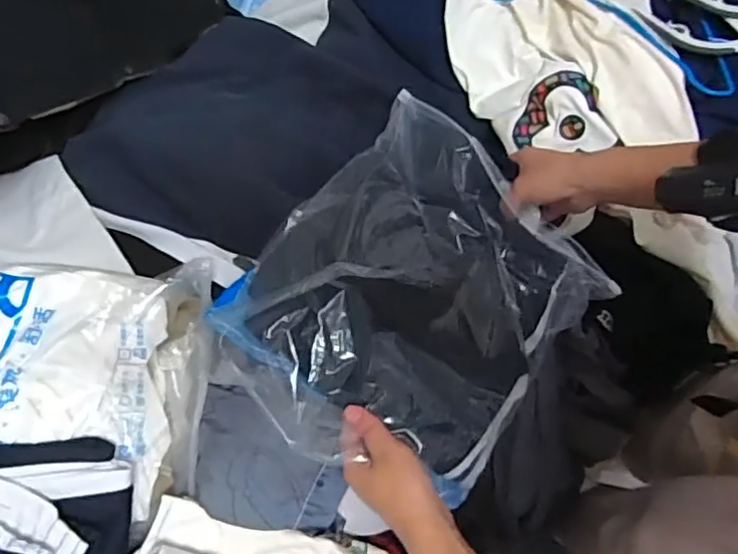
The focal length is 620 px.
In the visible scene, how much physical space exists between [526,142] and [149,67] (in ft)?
1.401

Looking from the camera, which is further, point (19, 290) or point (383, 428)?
point (19, 290)

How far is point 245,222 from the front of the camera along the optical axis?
2.077ft

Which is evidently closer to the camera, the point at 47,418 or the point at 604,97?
the point at 47,418

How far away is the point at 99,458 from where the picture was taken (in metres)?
0.544

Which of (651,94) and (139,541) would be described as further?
(651,94)

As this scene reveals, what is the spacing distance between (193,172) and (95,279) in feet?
0.487

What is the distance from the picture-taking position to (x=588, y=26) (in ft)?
2.307

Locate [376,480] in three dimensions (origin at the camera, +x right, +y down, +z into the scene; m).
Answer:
(0.006, 0.159, 0.481)

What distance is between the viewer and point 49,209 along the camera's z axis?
66.2cm

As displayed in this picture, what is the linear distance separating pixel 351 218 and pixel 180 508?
1.008ft

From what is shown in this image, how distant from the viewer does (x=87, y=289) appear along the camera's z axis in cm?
57.2

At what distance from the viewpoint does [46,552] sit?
502 millimetres

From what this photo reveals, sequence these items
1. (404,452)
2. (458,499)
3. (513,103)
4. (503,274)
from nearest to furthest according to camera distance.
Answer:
1. (404,452)
2. (458,499)
3. (503,274)
4. (513,103)

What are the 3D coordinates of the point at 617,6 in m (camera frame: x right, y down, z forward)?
(0.279, -0.304, 0.692)

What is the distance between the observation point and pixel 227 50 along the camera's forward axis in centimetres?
70.4

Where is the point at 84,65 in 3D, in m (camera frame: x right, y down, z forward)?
(-0.300, -0.222, 0.648)

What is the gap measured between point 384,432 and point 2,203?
0.493 meters

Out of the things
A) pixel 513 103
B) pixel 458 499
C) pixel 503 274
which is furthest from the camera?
pixel 513 103

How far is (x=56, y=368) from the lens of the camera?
0.552m

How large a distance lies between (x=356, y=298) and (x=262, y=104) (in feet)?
0.905

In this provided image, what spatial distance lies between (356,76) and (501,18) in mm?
184

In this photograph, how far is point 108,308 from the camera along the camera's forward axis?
564mm
